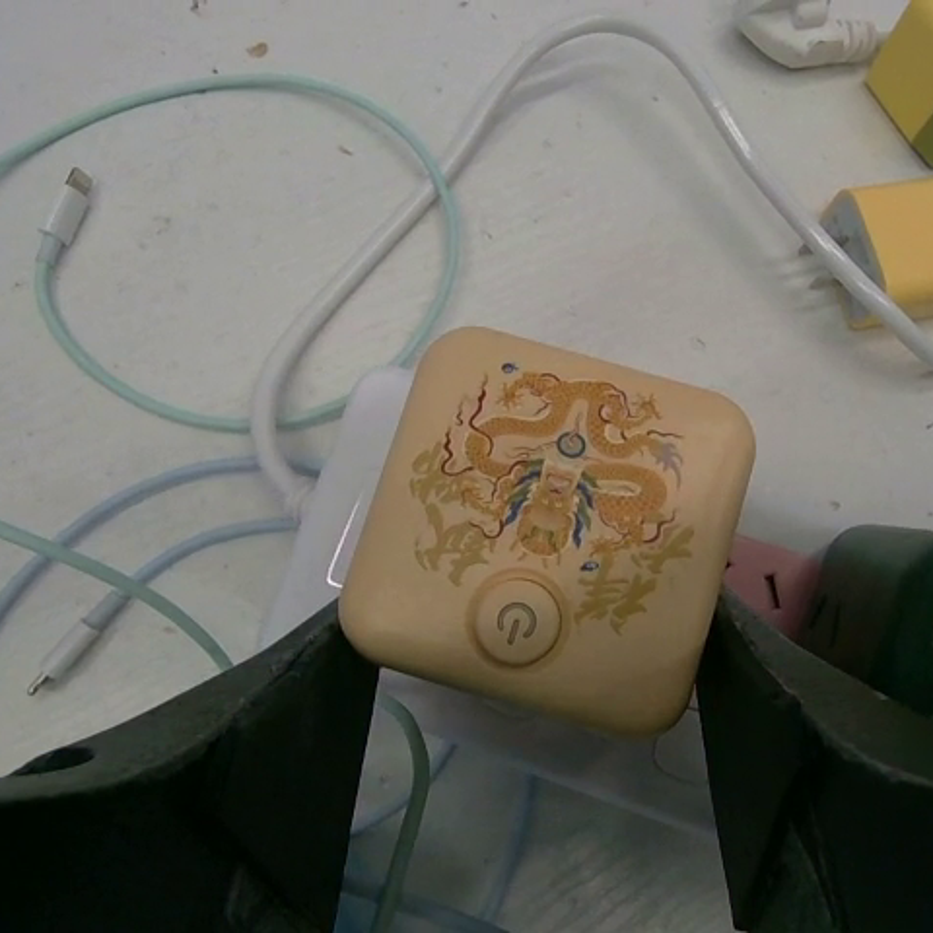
Query: In standard image coordinates, where y grows downward, which of the beige cube plug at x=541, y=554 or the white power strip has the smaller y value?
Result: The beige cube plug
Query: A person stands in front of the camera, facing it. Which of their hands, left or right, is nearer to the white power strip?
Result: Left
